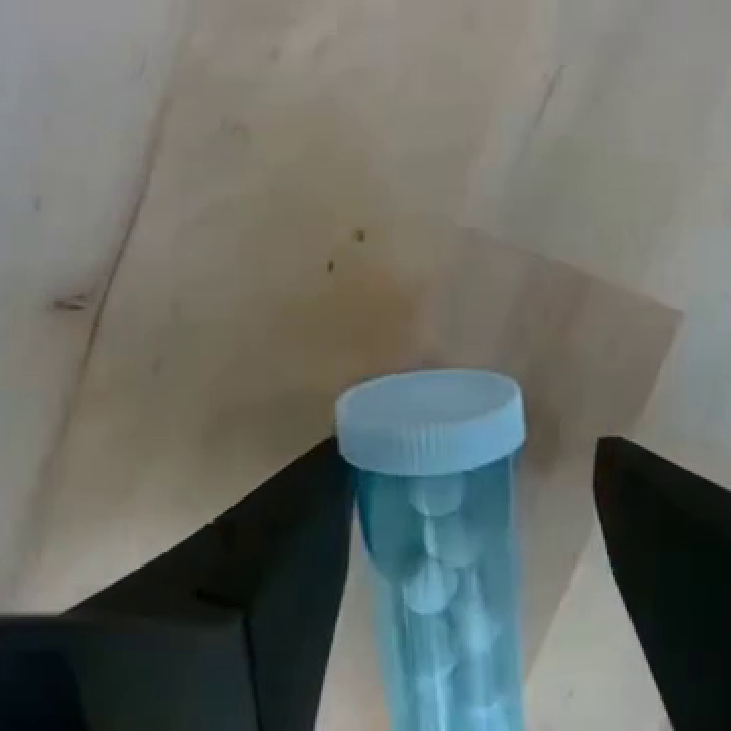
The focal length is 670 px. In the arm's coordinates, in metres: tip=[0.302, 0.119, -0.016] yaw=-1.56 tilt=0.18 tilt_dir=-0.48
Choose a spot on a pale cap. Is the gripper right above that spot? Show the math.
Pale cap: pixel (429, 423)
Where the gripper would land: (489, 474)
Gap right in the image ≈ -0.012 m
Gap up in the image ≈ 0.015 m
Image right, in the arm's axes = (cos(yaw), sin(yaw)) = (cos(-1.56), sin(-1.56)) = (0.011, -1.000)
Image up, in the arm's axes = (-sin(yaw), cos(yaw)) = (1.000, 0.011)
Move = gap right × image right + gap up × image up = -0.012 × (0.011, -1.000) + 0.015 × (1.000, 0.011) = (0.015, 0.012) m
New position = tip + move = (0.302, 0.119) + (0.015, 0.012) = (0.317, 0.131) m
Distance to move = √(0.015² + 0.012²) = 0.019 m
Lined up (within 0.02 m)? 0.019 < 0.02, so yes
